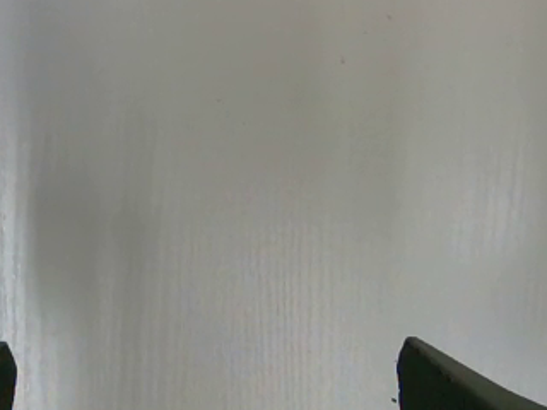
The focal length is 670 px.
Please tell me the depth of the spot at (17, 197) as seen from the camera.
around 24.8cm

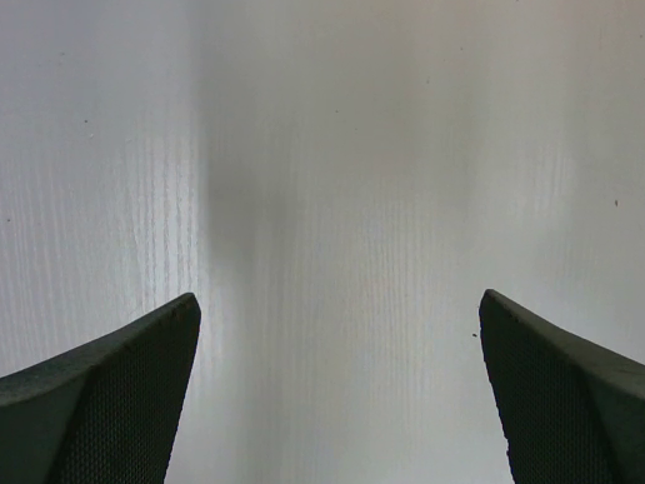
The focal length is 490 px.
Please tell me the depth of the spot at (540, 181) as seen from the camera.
around 28.3cm

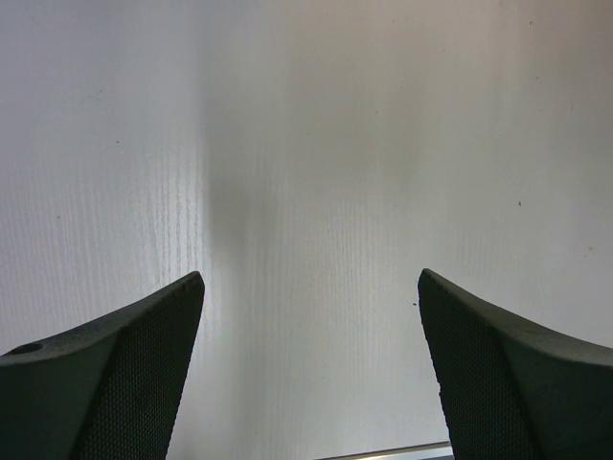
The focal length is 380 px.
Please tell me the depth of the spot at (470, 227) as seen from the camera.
around 29.7cm

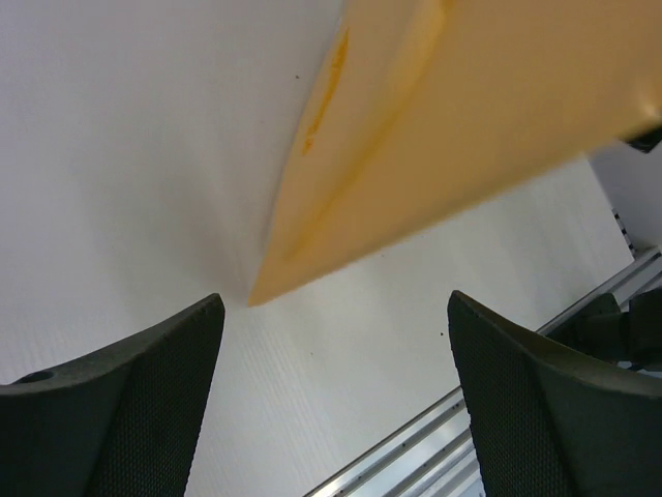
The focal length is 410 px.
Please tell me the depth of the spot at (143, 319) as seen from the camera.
around 33.1cm

